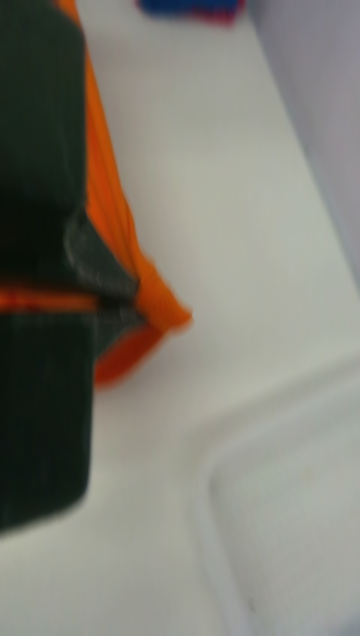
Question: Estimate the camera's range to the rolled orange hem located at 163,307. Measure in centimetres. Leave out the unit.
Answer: 14.2

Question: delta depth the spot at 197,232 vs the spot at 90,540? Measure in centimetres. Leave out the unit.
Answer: 13.1

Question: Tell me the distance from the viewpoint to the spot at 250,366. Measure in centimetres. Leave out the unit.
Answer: 38.2

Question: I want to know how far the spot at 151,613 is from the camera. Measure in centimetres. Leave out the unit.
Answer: 28.4

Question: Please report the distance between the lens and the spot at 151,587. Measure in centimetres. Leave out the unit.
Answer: 28.9

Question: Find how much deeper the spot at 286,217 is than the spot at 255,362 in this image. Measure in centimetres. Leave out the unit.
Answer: 8.3

